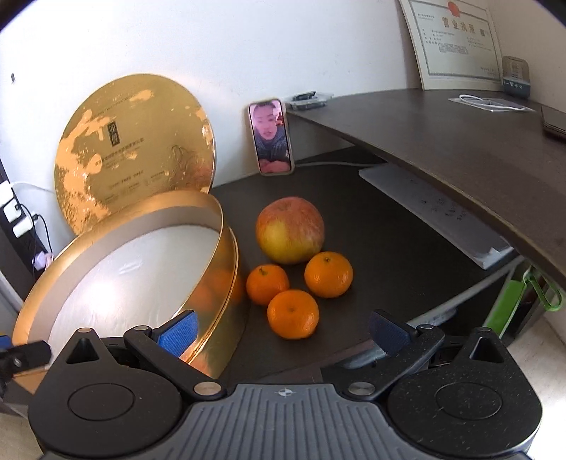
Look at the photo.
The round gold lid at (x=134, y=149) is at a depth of 395 mm.
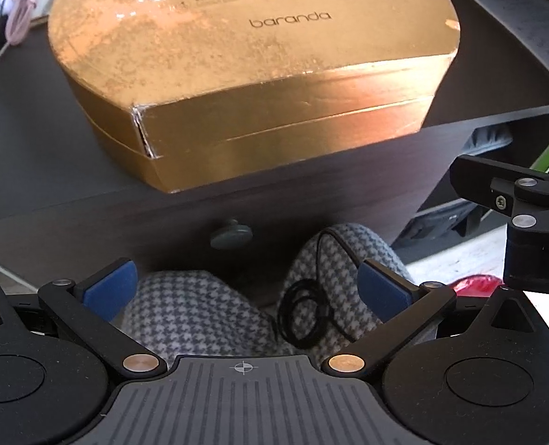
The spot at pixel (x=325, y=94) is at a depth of 210 mm.
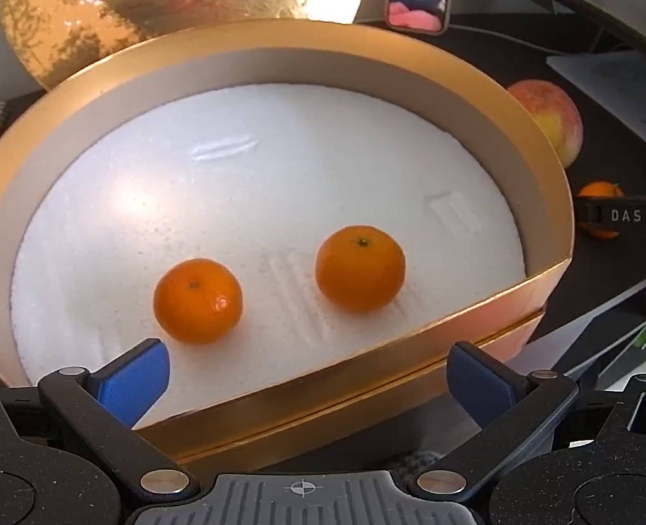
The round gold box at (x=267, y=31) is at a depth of 373 mm.
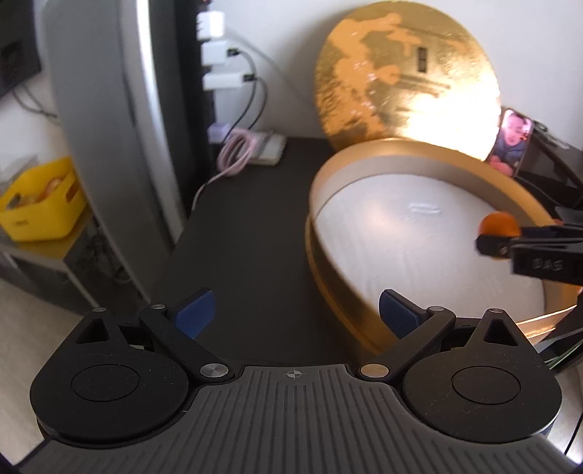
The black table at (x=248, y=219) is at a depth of 374 mm.
